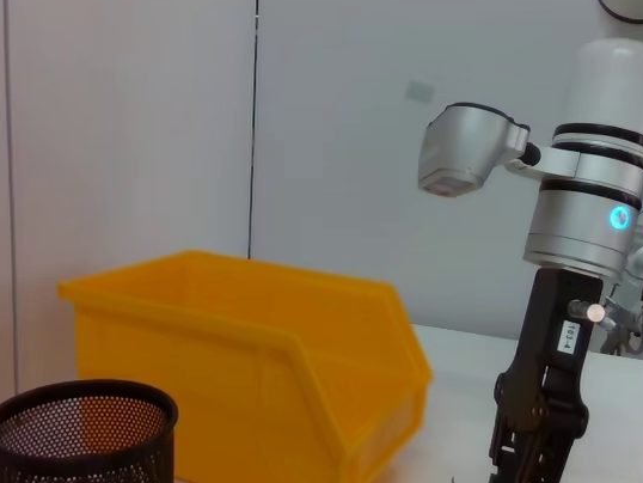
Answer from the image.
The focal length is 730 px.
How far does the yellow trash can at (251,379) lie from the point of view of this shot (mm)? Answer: 419
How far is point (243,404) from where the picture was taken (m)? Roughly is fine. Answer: 0.43
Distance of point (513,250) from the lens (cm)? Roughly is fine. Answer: 80
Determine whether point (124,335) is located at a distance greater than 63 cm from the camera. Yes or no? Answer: no
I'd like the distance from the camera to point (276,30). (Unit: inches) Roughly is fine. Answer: 33
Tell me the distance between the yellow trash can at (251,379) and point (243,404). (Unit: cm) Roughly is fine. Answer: 2
